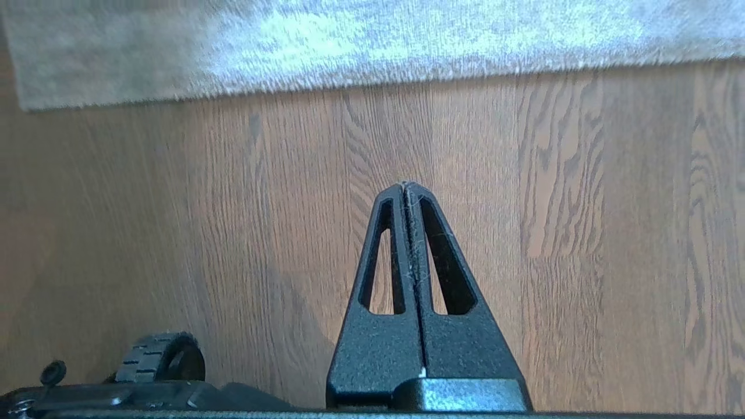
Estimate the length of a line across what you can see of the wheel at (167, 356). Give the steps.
Actual size ≈ 10.2 cm
Edges: (124, 358), (202, 356)
Size in the image = √((202 − 124)² + (358 − 356)²) = 78 px
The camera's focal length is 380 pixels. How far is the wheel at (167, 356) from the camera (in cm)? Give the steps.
Distance from the camera = focal length × actual size ÷ size in the image = 380 × 10.2 ÷ 78 = 49.7 cm
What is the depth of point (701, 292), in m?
0.561
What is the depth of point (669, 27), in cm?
51.2
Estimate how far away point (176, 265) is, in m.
0.580
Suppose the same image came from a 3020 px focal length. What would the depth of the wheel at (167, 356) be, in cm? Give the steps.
Distance from the camera = focal length × actual size ÷ size in the image = 3020 × 10.2 ÷ 78 = 394.9 cm
